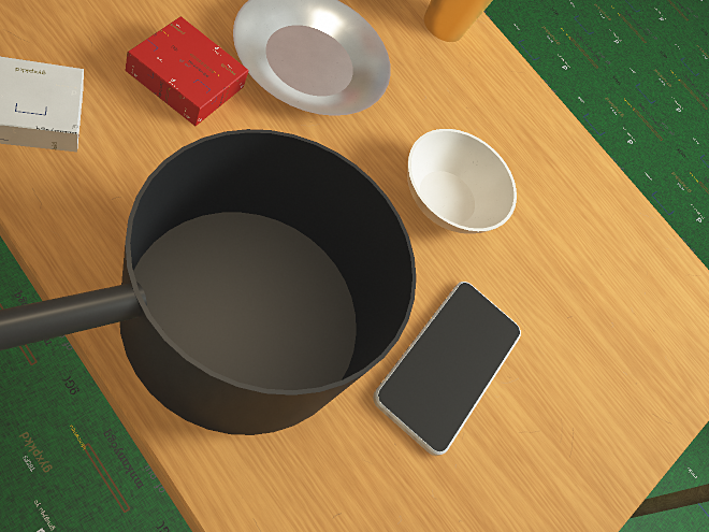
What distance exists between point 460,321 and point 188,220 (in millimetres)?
253

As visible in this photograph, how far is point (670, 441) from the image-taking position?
66.1 cm

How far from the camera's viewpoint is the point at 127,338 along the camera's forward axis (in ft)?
1.64

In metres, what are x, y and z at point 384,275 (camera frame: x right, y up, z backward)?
(0.023, -0.008, -0.549)

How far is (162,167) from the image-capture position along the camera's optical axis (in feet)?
1.55

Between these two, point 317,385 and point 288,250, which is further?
point 288,250

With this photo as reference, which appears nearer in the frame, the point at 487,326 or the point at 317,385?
the point at 317,385

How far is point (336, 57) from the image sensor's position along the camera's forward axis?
28.71 inches

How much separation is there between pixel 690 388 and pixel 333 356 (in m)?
0.38

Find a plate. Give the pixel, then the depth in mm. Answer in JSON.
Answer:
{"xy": [312, 52], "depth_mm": 720}

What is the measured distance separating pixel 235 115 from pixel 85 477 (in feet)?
2.71

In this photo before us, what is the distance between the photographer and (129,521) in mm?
1203

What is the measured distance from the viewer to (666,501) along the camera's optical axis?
4.330 ft

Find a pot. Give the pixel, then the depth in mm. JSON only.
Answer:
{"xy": [239, 284], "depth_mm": 576}

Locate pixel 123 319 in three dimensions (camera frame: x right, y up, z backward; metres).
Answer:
(-0.140, -0.032, -0.427)

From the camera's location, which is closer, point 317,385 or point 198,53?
point 317,385

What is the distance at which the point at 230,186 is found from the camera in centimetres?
56.7

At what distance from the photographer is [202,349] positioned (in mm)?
541

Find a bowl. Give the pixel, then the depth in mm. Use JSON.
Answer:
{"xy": [460, 182], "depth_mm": 710}

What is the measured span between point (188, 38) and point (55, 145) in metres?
0.16
